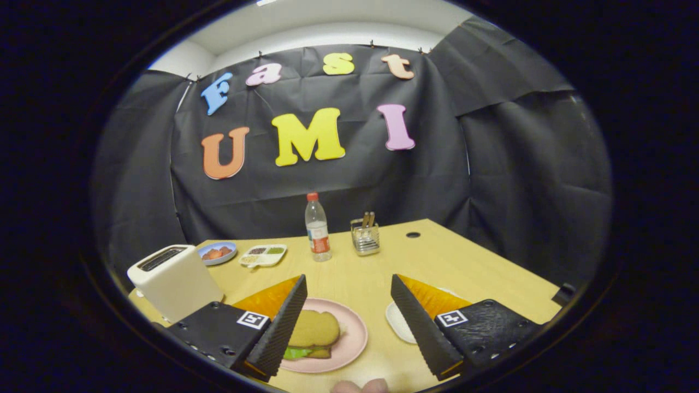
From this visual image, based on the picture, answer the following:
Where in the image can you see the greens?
[295,353]

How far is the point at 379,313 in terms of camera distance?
0.249 metres

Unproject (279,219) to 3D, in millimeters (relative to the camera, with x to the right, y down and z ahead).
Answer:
(-387, 122, 850)

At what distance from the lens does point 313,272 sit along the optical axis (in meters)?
0.434

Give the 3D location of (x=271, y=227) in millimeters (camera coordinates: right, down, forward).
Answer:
(-439, 173, 842)

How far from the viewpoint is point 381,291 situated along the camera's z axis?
1.059 feet

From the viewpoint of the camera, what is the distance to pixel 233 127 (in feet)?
2.450

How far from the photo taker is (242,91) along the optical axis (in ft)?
2.313

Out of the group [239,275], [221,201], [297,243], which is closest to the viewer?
[239,275]

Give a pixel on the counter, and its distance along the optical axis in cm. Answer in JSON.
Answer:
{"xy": [437, 262], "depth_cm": 41.1}

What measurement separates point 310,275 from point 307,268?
42 millimetres

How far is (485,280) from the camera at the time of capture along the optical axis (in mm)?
263

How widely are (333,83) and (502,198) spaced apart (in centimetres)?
117.4

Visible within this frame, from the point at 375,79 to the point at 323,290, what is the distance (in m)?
1.186

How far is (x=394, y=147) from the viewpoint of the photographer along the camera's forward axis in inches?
34.79

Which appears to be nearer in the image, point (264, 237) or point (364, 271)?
point (364, 271)

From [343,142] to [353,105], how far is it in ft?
0.852

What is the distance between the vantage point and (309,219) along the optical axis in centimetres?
49.5

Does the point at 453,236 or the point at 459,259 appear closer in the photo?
the point at 459,259
